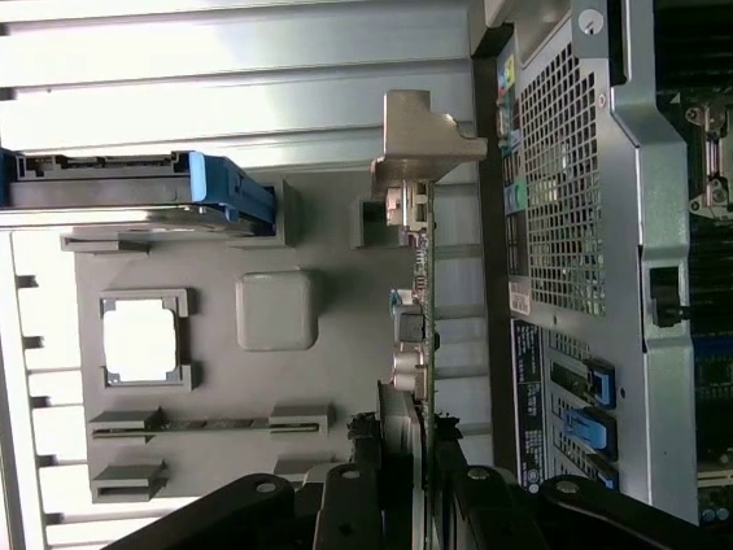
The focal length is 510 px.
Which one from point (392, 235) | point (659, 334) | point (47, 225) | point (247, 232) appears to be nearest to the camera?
point (659, 334)

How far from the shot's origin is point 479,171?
313 mm

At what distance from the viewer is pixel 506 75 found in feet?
0.962

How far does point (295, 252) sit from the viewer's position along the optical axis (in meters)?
0.327

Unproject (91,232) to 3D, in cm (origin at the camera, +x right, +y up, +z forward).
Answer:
(-15.0, 2.3, 28.0)

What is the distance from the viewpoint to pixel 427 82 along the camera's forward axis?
0.329 meters

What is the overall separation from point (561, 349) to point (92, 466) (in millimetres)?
304

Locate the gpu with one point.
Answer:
(410, 323)

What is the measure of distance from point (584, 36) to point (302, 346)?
0.486 feet

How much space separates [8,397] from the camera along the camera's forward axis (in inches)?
13.20

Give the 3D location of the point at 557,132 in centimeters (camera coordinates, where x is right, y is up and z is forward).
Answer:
(8.6, 6.4, 22.9)

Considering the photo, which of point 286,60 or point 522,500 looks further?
point 286,60

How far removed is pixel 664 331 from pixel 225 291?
249 millimetres

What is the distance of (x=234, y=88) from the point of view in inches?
13.03

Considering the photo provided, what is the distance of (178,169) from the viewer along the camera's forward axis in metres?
0.177

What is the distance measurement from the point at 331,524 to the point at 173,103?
1.032 ft

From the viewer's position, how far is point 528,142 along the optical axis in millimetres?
267

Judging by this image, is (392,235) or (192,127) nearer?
(392,235)
